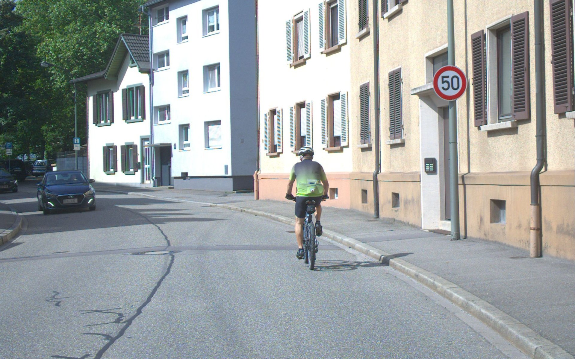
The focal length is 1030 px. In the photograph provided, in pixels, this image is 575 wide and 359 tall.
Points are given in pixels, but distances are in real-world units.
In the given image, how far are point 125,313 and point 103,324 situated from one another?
731 mm

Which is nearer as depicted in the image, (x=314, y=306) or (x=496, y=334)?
(x=496, y=334)

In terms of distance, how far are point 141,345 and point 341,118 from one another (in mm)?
21972

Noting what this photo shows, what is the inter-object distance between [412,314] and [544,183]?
4.27m

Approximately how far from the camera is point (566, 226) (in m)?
13.3

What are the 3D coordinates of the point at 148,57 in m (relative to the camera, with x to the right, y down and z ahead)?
(-7.66, -6.62, 57.55)

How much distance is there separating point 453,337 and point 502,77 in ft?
27.1

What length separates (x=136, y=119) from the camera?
6022cm

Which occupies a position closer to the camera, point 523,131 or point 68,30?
point 523,131

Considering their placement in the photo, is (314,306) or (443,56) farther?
(443,56)

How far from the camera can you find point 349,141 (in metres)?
28.8

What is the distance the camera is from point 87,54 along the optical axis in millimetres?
75283

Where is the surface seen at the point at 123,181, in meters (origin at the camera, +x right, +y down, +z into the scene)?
(-9.80, 0.32, 62.03)

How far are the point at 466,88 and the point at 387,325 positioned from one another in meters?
8.28

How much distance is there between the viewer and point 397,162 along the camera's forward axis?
23.5 m

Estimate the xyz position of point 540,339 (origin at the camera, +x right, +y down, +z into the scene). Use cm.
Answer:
(204, 131, 822)

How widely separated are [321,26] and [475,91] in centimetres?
1481

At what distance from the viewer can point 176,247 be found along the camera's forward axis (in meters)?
18.8

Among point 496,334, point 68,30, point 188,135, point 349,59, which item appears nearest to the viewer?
point 496,334

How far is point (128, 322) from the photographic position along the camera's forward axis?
9.84 meters

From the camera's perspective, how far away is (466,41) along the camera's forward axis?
705 inches

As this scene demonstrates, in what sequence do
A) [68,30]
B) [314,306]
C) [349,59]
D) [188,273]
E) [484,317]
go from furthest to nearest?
1. [68,30]
2. [349,59]
3. [188,273]
4. [314,306]
5. [484,317]

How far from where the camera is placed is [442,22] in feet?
63.9
